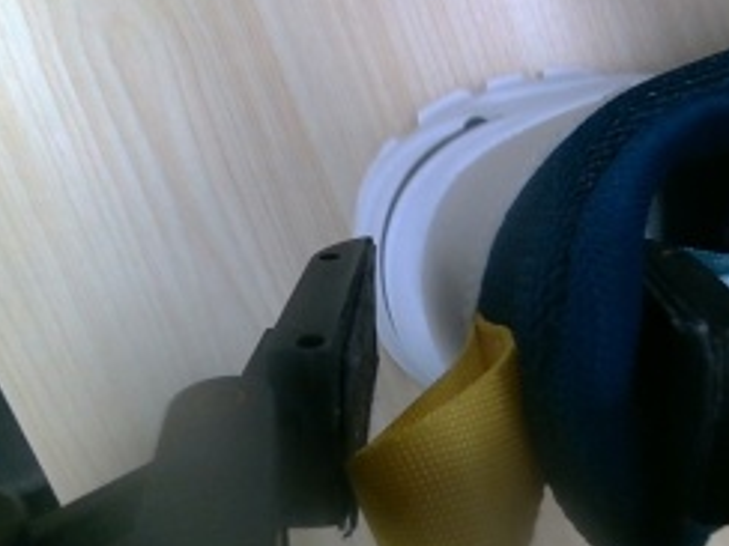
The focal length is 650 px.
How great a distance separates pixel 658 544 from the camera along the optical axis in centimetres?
8.0

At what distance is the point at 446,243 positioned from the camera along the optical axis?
168mm

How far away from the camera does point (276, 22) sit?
0.17 m

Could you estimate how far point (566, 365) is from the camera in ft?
0.26

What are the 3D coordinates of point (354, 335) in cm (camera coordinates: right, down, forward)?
(-0.1, 0.8, 8.5)

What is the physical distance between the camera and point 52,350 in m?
0.19

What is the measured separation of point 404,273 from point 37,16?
0.374 feet

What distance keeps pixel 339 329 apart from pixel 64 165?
12.9 centimetres

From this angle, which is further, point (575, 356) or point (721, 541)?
point (721, 541)

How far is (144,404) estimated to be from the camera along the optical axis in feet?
0.63

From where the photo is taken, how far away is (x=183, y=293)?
0.18 metres

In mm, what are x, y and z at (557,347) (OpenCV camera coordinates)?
(24, 9, 79)

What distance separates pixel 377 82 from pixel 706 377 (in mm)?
118

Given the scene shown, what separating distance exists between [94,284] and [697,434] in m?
0.16

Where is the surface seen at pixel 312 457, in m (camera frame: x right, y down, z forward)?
(-0.006, 0.022, 0.079)

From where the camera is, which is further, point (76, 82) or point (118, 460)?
point (118, 460)

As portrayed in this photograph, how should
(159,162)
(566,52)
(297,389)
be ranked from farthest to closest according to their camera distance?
(159,162) > (566,52) > (297,389)

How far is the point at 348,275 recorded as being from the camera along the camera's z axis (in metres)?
0.09

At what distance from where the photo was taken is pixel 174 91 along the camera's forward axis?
0.17 metres

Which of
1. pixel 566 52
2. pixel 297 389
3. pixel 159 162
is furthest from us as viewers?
pixel 159 162

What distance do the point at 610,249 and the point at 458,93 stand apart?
0.09 metres

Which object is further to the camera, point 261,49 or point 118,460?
point 118,460
